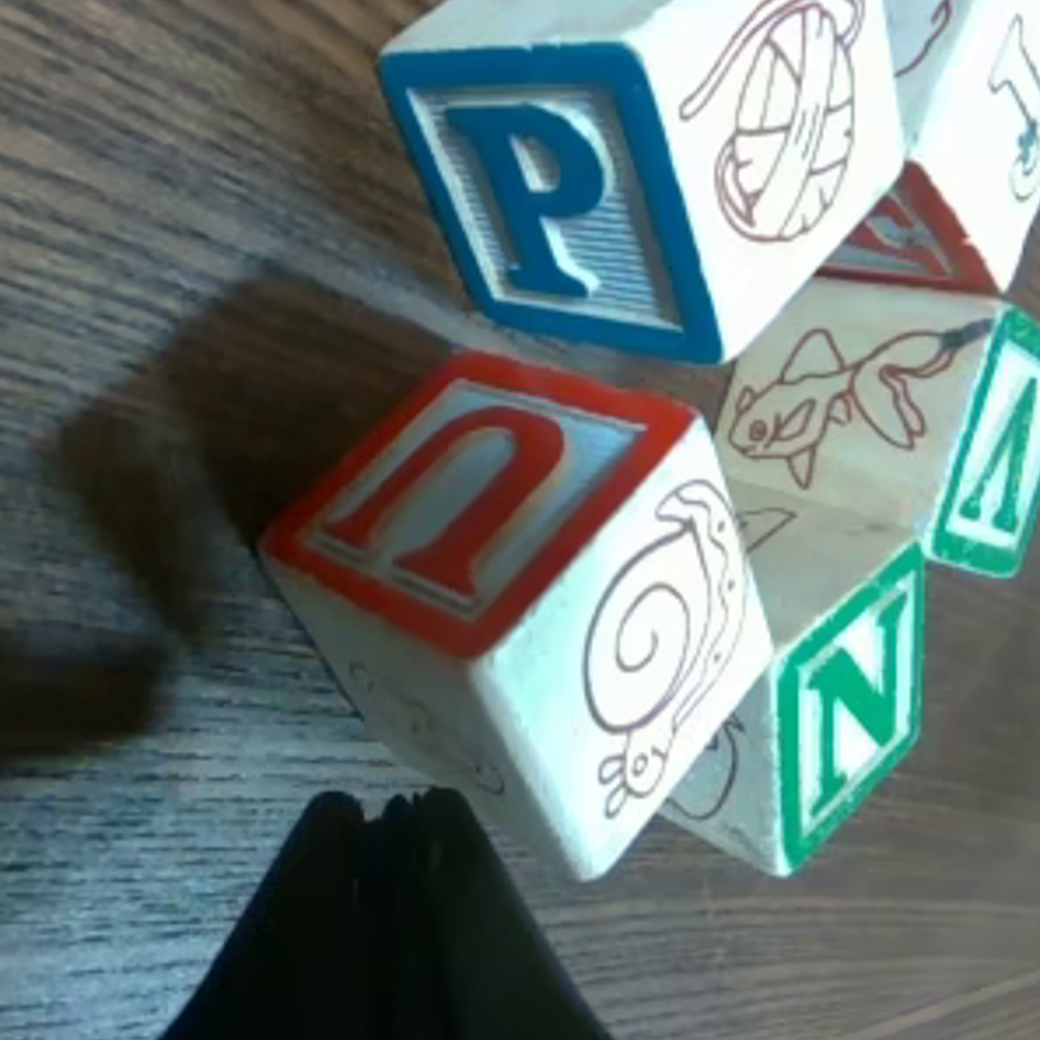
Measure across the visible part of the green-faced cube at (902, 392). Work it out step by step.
Real size ≈ 2.7 cm
Edges: (862, 516), (936, 293)
Size in the image = √((936 − 862)² + (516 − 293)²) = 235 px
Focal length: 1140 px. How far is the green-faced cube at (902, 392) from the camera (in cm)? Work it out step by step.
Distance = focal length × real size / size in the image = 1140 × 2.7 / 235 = 13.1 cm
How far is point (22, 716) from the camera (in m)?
0.091
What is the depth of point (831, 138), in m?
0.094
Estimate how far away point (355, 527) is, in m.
0.097
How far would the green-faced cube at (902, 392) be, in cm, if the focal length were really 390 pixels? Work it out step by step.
Distance = focal length × real size / size in the image = 390 × 2.7 / 235 = 4.5 cm
